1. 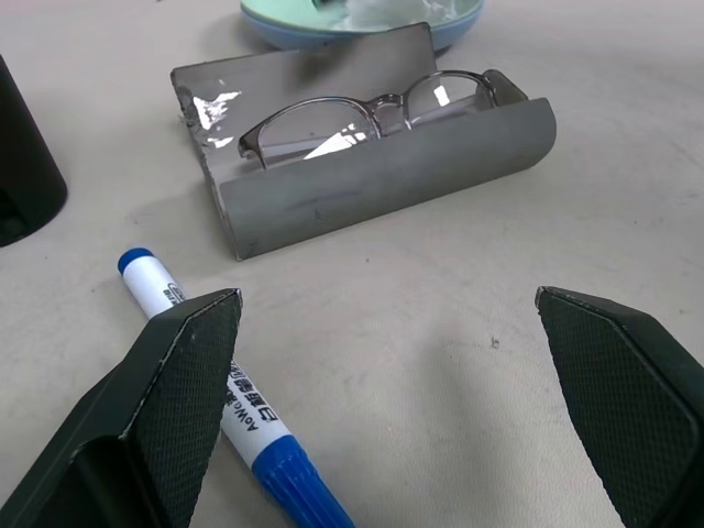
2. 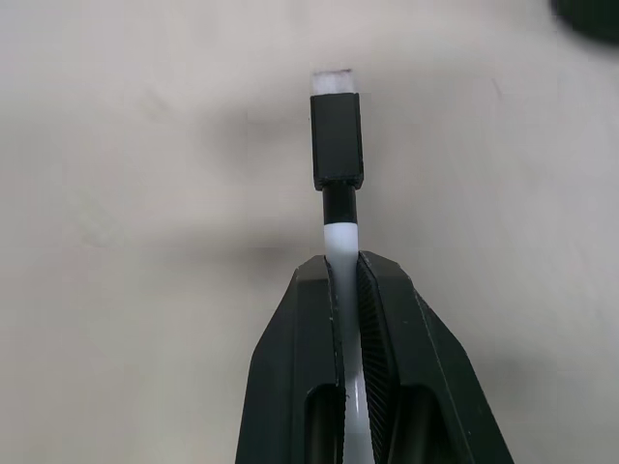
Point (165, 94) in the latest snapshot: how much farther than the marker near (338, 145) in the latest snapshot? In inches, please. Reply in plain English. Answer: Estimated 1.5 inches.
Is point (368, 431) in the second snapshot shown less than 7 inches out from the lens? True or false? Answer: true
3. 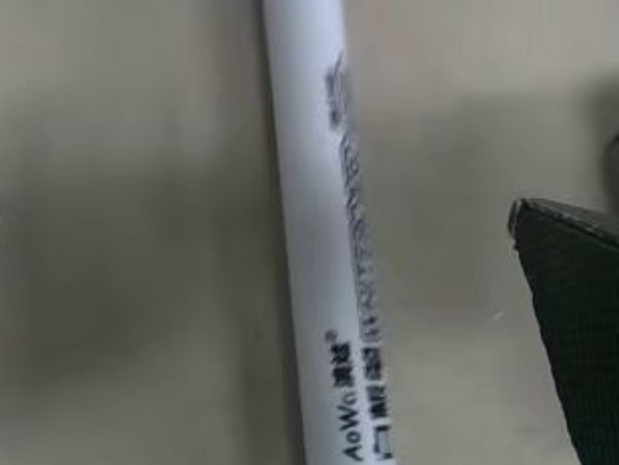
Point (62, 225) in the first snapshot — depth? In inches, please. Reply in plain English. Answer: About 6.7 inches from the camera.
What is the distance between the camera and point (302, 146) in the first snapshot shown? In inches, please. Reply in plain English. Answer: Point (302, 146) in the first snapshot shown sits about 7.6 inches away.
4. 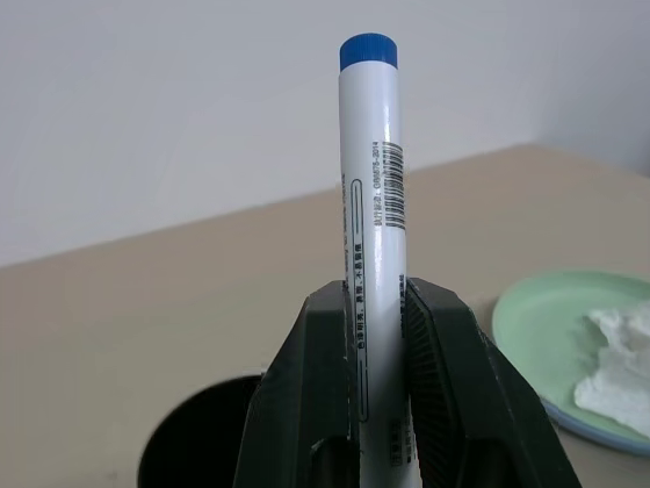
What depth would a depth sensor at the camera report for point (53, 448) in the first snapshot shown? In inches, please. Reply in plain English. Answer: 2.2 inches from the camera.
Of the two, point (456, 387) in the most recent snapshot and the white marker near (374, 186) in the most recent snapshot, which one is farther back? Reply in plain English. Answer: The white marker near (374, 186) in the most recent snapshot is more distant.
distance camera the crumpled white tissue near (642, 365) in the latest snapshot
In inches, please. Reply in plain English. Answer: Its depth is about 13.1 inches.
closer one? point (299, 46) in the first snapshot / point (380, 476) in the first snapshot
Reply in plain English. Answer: It's point (380, 476) in the first snapshot.
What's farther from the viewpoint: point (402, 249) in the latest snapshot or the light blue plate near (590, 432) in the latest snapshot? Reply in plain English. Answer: It would be the light blue plate near (590, 432) in the latest snapshot.
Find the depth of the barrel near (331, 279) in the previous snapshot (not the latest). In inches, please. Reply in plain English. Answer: I'd say 4.9 inches.
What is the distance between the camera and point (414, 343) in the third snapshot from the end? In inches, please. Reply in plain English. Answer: 2.5 inches from the camera.
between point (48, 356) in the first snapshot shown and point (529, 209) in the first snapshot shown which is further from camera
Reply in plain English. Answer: point (529, 209) in the first snapshot shown
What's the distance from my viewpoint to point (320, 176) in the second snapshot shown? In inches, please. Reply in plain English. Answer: Close to 3.7 inches.
